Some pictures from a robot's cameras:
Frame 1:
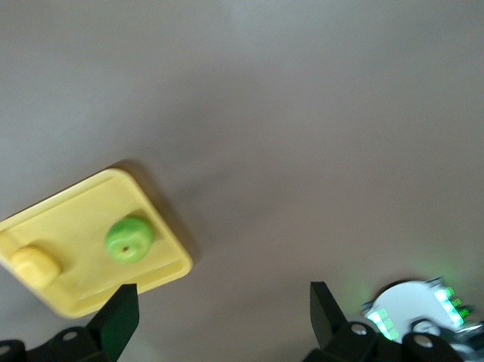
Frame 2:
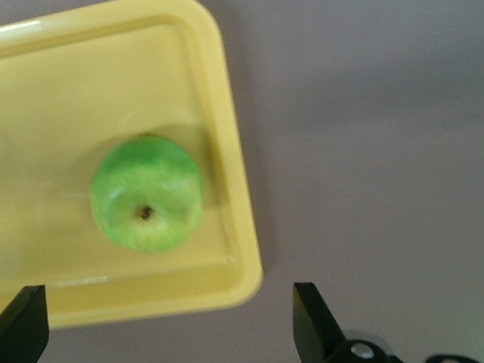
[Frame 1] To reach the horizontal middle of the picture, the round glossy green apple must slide right.
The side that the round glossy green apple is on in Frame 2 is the left.
